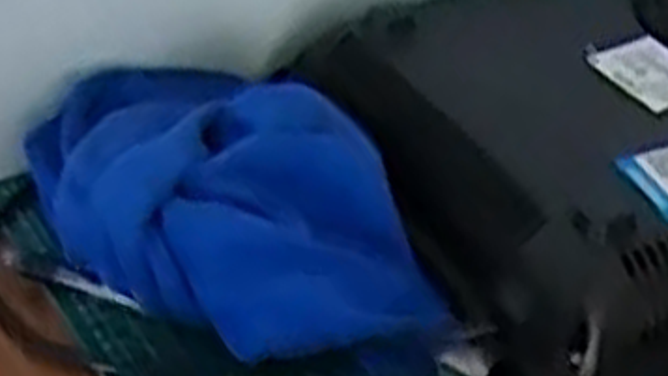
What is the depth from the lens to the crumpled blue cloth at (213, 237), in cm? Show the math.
Edges: (25, 138), (453, 331)
Actual size parallel to the image plane ≈ 20.0 cm
Apparent size = √((453 − 25)² + (331 − 138)²) = 470 px
Focal length ≈ 1480 px
Distance from the camera = focal length × actual size ÷ apparent size = 1480 × 20.0 ÷ 470 = 63.0 cm
